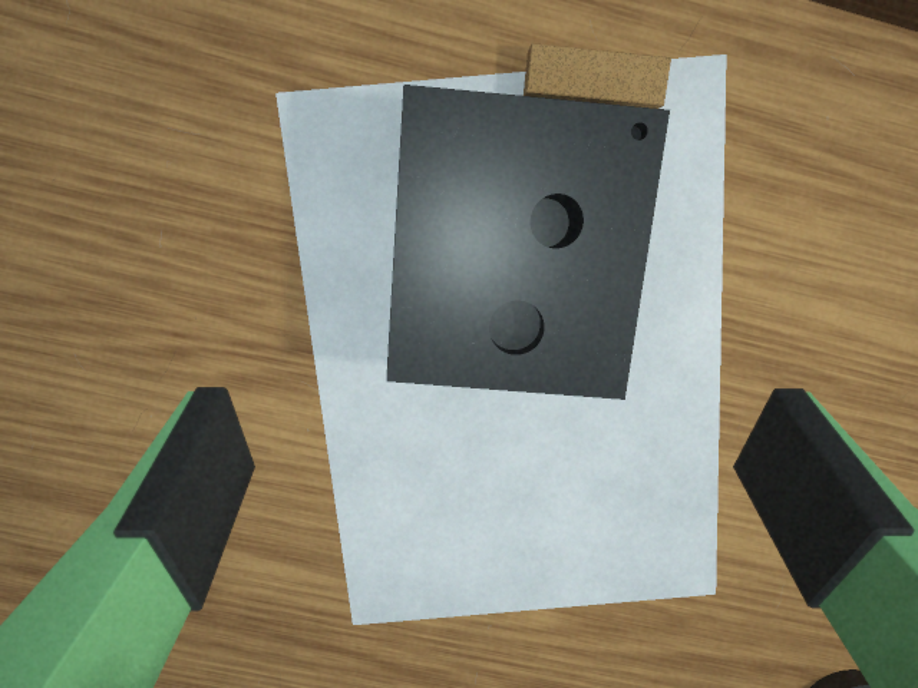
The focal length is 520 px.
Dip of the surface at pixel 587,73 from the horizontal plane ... 0°
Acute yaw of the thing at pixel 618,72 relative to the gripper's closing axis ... 5°
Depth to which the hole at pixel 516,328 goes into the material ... 1.6 cm
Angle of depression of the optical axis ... 78°
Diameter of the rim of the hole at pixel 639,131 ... 1.0 cm
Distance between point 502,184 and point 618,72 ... 12.6 cm
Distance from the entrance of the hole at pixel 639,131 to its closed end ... 1.1 cm
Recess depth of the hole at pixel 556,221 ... 4.1 cm
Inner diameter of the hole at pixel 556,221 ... 3.3 cm
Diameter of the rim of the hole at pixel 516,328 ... 3.6 cm
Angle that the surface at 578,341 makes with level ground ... 0°
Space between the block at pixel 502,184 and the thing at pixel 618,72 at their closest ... 1.6 cm
